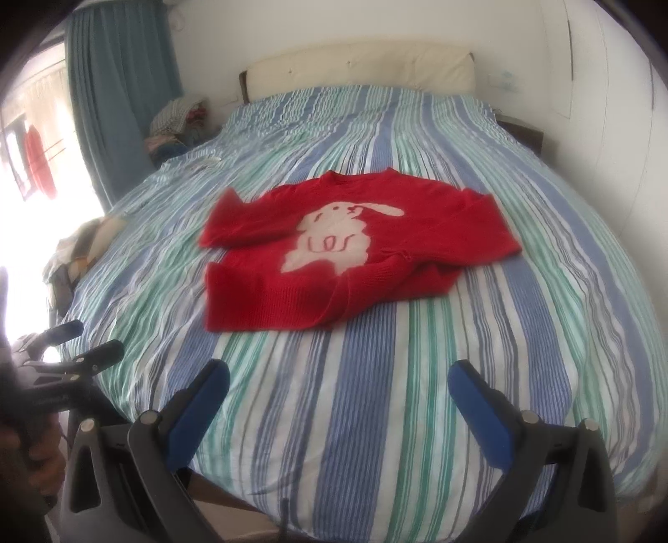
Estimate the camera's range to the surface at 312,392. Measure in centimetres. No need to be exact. 23 centimetres
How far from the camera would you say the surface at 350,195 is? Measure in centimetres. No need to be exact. 47 centimetres
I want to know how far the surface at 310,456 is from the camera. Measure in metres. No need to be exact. 0.19 metres
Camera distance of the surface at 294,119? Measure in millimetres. 1240 millimetres
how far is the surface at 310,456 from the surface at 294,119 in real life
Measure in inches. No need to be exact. 61 inches
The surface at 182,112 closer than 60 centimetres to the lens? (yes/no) No
